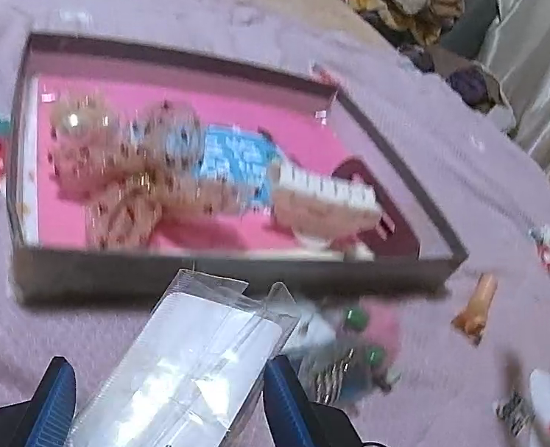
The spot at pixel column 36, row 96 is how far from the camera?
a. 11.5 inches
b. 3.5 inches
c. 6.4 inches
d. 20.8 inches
a
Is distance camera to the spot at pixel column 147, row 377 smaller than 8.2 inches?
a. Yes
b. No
a
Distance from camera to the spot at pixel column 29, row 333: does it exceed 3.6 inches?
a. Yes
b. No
a
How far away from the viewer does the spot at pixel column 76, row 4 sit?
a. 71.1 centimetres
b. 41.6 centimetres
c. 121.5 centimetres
b
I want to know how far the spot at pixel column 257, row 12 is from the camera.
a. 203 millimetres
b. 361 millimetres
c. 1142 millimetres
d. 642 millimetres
d
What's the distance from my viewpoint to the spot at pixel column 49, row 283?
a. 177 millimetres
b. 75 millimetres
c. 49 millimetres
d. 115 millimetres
a
